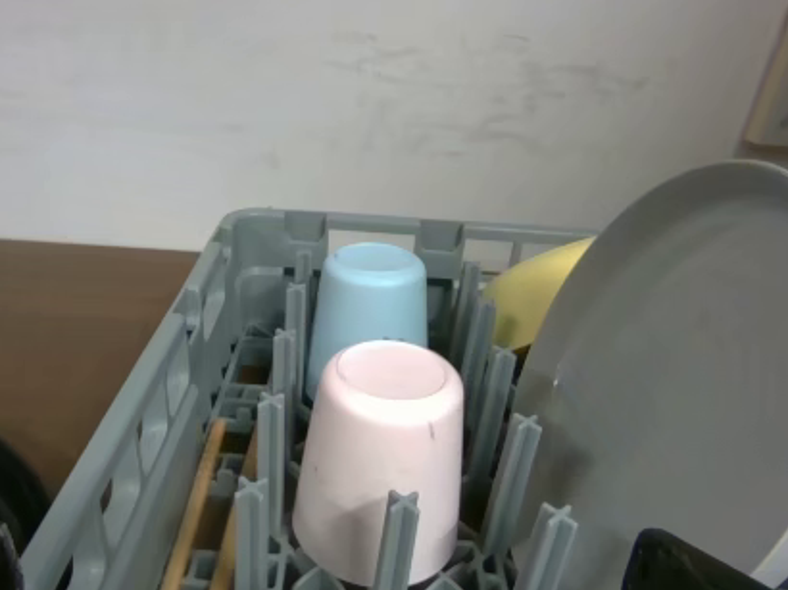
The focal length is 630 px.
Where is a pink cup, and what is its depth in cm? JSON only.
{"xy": [385, 435], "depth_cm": 23.0}
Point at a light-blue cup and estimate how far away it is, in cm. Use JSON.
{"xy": [371, 283], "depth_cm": 32.6}
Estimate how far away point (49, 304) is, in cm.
52.1
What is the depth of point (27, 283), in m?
0.56
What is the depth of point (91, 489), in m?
0.20
